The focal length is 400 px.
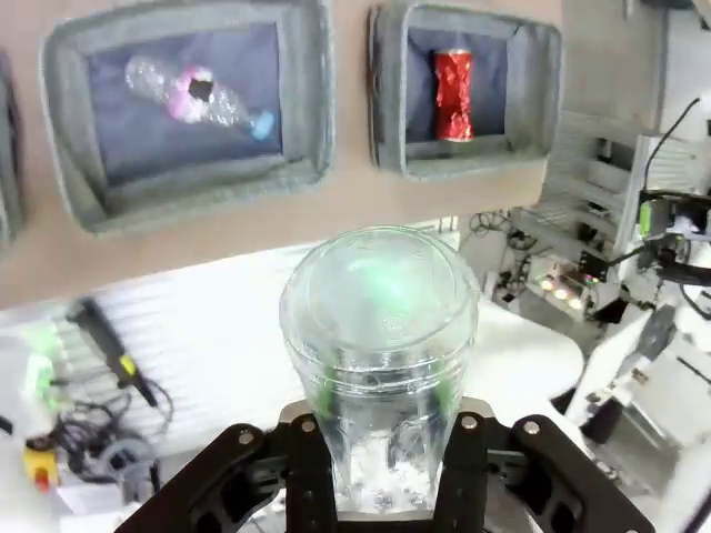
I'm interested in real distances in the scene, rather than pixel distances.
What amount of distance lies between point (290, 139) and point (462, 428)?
41.8cm

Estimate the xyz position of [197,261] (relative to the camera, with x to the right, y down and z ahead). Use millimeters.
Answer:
(-206, -15, 481)

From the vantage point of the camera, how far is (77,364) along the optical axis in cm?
58.0

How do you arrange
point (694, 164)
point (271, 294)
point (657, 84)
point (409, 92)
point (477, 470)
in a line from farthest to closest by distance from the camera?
point (657, 84) → point (694, 164) → point (271, 294) → point (409, 92) → point (477, 470)

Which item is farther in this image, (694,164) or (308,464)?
(694,164)

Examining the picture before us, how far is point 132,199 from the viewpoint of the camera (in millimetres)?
395

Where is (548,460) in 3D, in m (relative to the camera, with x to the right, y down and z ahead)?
(0.048, 0.048, 0.089)

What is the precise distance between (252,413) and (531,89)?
0.838m

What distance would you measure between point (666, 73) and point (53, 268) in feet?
11.681

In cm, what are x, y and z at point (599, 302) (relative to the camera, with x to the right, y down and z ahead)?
(137.1, 16.7, 203.4)

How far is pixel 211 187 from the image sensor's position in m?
0.418

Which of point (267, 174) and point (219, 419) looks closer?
point (267, 174)

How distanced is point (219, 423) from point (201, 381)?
0.428 feet

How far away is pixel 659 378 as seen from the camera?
2726 millimetres

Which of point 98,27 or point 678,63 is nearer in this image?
point 98,27

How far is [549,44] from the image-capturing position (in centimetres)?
49.0

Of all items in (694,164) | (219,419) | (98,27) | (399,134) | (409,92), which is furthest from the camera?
(694,164)

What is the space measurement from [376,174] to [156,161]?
0.288m

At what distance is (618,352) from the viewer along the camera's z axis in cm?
167.6

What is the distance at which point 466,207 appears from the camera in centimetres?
64.3

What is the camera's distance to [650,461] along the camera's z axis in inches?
97.23

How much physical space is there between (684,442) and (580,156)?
8.892 ft

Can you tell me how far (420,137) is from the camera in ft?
1.759
